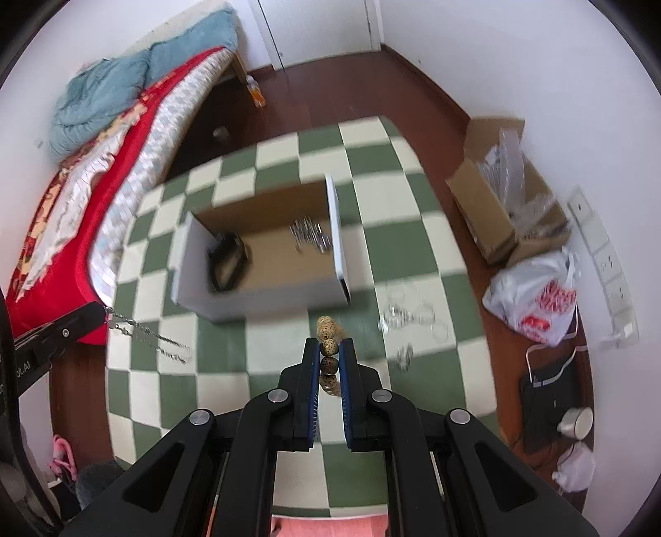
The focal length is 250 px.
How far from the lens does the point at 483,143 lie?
0.614m

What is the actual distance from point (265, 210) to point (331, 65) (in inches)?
77.89

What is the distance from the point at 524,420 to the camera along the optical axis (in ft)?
1.583

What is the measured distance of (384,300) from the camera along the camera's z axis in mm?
269

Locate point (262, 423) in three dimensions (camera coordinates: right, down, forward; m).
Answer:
(-0.019, 0.040, 0.062)

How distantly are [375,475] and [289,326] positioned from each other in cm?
19.0

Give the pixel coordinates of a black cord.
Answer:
(226, 264)

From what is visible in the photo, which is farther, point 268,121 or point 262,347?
point 268,121

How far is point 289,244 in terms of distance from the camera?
0.317 metres

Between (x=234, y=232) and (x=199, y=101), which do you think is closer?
(x=234, y=232)

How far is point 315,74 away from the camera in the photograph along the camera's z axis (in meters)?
1.420

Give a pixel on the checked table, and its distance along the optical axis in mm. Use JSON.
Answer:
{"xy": [413, 231], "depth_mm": 294}

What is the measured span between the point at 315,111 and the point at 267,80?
86.7 centimetres

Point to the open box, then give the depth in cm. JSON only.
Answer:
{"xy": [265, 295], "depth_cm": 23.5}

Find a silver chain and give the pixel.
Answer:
(160, 337)

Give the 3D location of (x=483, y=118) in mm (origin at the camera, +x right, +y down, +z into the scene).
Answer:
(451, -470, 524)

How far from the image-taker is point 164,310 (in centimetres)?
32.0

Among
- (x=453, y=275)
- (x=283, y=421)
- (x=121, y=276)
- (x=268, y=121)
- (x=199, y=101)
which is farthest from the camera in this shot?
(x=268, y=121)

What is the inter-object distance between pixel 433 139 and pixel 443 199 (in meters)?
0.371

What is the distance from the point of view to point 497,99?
62.4 cm

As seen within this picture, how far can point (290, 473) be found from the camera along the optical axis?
213 millimetres

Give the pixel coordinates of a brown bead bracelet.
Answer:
(329, 348)
